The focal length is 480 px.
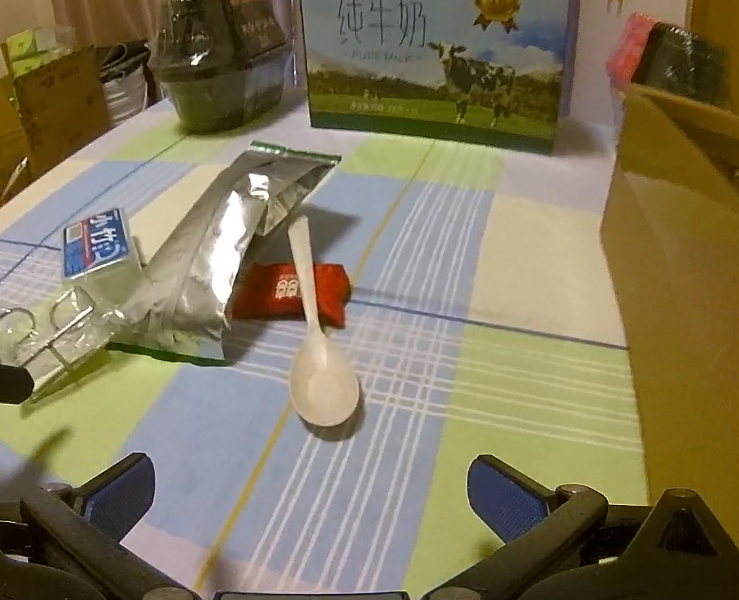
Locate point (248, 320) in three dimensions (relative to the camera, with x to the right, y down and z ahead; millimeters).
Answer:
(-70, 12, 280)

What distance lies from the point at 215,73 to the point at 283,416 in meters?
0.398

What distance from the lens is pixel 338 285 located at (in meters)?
0.291

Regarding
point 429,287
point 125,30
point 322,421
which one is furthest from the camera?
point 125,30

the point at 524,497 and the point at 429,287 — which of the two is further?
the point at 429,287

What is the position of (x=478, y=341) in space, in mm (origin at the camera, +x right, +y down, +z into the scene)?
(60, 22, 268)

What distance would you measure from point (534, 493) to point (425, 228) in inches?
10.91

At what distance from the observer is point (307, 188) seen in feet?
1.025

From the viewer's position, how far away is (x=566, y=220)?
377mm

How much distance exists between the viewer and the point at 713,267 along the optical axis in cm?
16.0

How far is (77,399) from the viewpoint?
0.228 m

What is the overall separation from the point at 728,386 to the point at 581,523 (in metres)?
0.107

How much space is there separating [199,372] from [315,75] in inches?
14.43

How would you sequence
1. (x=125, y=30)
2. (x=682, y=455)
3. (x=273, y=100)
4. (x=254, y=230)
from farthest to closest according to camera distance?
1. (x=125, y=30)
2. (x=273, y=100)
3. (x=254, y=230)
4. (x=682, y=455)

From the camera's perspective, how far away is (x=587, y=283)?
31.2 cm

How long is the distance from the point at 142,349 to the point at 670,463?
0.276 m

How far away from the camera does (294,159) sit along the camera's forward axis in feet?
1.072

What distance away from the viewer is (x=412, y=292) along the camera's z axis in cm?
30.1

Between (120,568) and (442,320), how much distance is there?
23.9cm

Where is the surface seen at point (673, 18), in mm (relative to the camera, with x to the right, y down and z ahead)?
(431, -395, 502)

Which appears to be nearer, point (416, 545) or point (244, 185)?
point (416, 545)

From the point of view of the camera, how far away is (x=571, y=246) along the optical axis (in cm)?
34.6
